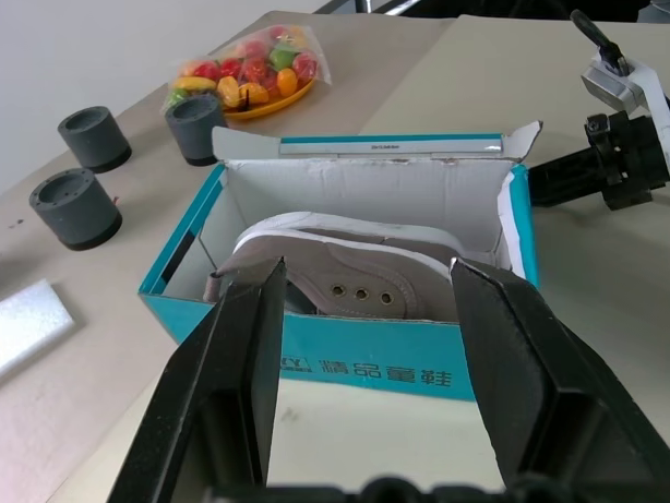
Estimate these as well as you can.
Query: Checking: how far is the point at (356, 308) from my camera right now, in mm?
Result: The image puts the point at (356, 308) at a depth of 247 millimeters.
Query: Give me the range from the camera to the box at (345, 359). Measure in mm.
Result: The distance from the camera to the box at (345, 359) is 245 millimeters.
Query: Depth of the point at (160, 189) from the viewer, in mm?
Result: Measured from the camera, the point at (160, 189) is 484 millimeters away.
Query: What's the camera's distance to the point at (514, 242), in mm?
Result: The point at (514, 242) is at a depth of 232 millimeters.
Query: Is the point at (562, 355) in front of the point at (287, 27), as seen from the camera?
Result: yes
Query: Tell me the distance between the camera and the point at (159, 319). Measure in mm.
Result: In this image, the depth of the point at (159, 319) is roughly 252 millimeters.
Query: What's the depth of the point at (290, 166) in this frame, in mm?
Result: The z-distance from the camera to the point at (290, 166) is 303 millimeters.
